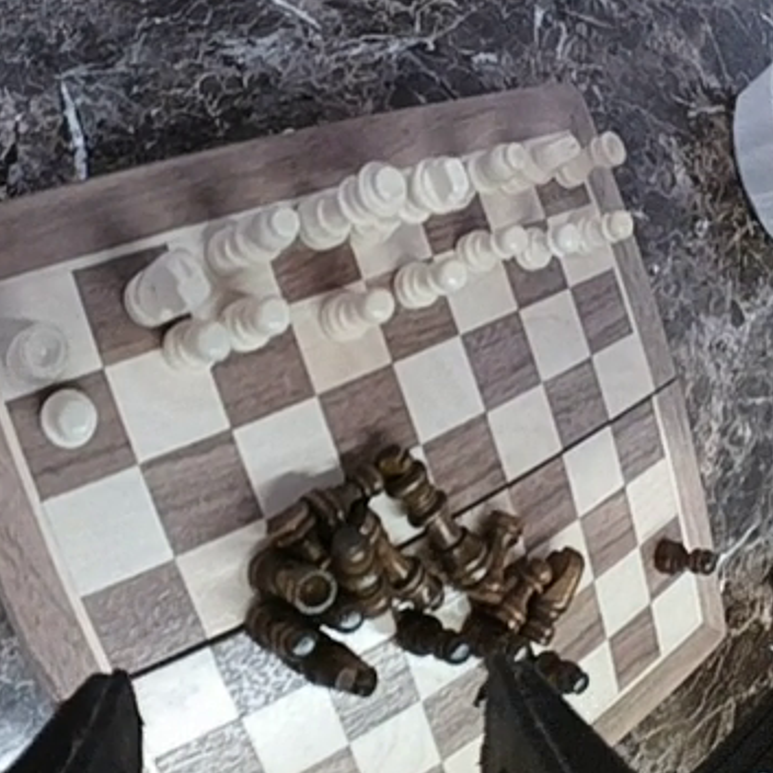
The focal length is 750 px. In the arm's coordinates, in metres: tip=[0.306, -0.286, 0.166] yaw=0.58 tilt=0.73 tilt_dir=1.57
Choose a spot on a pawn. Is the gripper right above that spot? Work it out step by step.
Pawn: pixel (198, 342)
Going straight down, the gripper lands at: (116, 565)
Gap right in the picture: about 0.017 m
Gap up in the picture: about 0.063 m
Picture right, in the arm's axes = (cos(yaw), sin(yaw)) = (cos(0.58), sin(0.58)) = (0.836, 0.548)
Picture up, in the arm's axes = (-sin(yaw), cos(yaw)) = (-0.548, 0.836)
Move = gap right * picture right + gap up * picture up = 0.017 * (0.836, 0.548) + 0.063 * (-0.548, 0.836) = (-0.020, 0.062) m
New position = tip + move = (0.306, -0.286) + (-0.020, 0.062) = (0.286, -0.224) m
Distance to move = sqrt((-0.020)^2 + 0.062^2) = 0.065 m
Lined up (within 0.02 m)? 0.065 >= 0.02, so no
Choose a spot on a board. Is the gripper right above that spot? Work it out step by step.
Board: pixel (528, 386)
Going straight down, the gripper lands at: (116, 565)
Gap right in the picture: about 0.154 m
Gap up in the picture: about 0.054 m
Picture right, in the arm's axes = (cos(yaw), sin(yaw)) = (cos(0.58), sin(0.58)) = (0.836, 0.548)
Picture up, in the arm's axes = (-sin(yaw), cos(yaw)) = (-0.548, 0.836)
Move = gap right * picture right + gap up * picture up = 0.154 * (0.836, 0.548) + 0.054 * (-0.548, 0.836) = (0.099, 0.130) m
New position = tip + move = (0.306, -0.286) + (0.099, 0.130) = (0.405, -0.156) m
Distance to move = sqrt(0.099^2 + 0.130^2) = 0.163 m
Lined up (within 0.02 m)? 0.163 >= 0.02, so no
